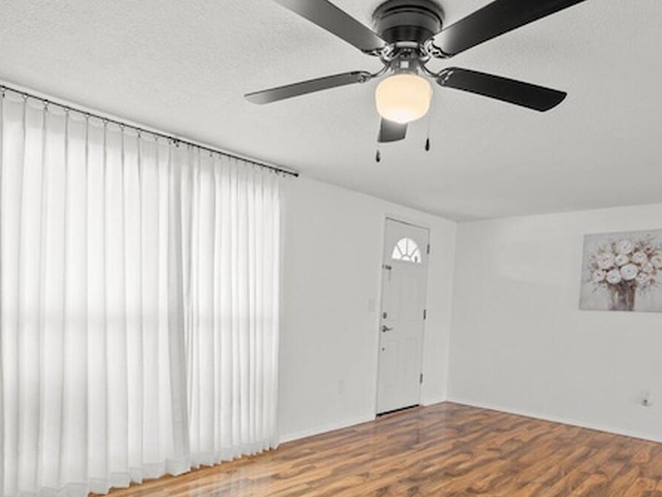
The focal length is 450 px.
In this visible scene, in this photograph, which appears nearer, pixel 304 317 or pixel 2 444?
pixel 2 444

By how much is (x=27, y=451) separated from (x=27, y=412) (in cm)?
23

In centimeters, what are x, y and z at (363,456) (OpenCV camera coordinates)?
(28, 179, 376)

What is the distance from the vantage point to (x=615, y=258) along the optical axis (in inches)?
200

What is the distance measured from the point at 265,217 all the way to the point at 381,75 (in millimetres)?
2137

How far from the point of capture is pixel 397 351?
5466mm

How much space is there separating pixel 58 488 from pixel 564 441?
4438mm

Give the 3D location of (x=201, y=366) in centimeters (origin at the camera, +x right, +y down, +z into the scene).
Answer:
(-100, 92, 341)

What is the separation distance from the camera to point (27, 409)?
2565 mm

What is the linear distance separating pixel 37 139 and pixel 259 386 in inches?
94.0

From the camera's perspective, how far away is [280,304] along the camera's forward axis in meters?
4.00

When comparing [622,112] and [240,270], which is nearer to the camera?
[622,112]

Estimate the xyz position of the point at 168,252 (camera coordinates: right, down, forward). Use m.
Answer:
(-1.19, 0.04, 3.31)

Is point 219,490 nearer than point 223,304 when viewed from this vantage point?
Yes

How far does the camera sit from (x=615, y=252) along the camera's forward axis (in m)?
5.08

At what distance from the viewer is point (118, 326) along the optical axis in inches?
118

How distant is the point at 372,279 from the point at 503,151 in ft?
6.96

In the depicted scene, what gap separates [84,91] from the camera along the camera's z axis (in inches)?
106

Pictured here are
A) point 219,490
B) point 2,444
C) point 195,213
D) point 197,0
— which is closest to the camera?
point 197,0

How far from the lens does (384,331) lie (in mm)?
5265

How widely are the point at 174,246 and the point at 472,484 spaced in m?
2.82

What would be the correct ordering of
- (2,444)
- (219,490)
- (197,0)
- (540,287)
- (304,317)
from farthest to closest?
(540,287)
(304,317)
(219,490)
(2,444)
(197,0)

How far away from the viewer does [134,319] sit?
3077 millimetres
